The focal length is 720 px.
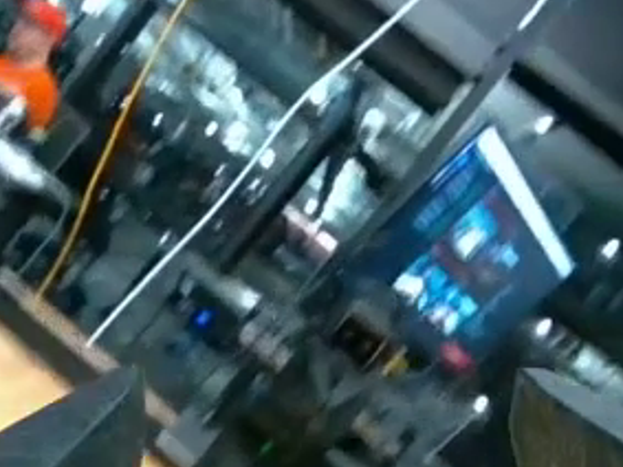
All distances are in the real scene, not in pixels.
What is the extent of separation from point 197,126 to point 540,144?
64.30 inches

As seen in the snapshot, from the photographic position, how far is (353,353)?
0.651 meters

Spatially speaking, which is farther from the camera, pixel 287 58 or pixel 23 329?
pixel 287 58

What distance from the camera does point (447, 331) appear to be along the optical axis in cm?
145.5

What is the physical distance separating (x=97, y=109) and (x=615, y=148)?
241.6 cm

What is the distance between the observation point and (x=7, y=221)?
6.878 feet

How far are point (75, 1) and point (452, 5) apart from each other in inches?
66.79

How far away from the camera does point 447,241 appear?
129.9 centimetres

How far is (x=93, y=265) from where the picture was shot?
3.133 m

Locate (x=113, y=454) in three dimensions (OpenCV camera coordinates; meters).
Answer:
(-0.026, 0.029, 0.090)

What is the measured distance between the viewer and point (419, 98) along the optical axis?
3.277 meters

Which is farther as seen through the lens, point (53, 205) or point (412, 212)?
point (53, 205)

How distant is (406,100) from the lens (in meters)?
3.244

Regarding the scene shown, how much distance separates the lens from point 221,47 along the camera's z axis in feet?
10.883

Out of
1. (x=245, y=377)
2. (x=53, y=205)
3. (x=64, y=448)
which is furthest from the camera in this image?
(x=53, y=205)

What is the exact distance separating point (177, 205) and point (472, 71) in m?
1.451

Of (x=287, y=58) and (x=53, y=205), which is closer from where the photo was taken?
(x=53, y=205)

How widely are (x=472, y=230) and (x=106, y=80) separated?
2411mm

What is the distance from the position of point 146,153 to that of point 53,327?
2.528 meters

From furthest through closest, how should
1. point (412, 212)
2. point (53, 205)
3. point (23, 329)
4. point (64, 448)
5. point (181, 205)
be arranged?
point (181, 205) → point (53, 205) → point (412, 212) → point (23, 329) → point (64, 448)

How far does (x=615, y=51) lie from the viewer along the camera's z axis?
3395mm

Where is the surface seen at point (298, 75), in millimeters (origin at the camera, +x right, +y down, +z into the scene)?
(-69, -714, 3313)

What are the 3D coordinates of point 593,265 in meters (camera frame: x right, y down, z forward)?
(1.362, 0.162, 3.605)
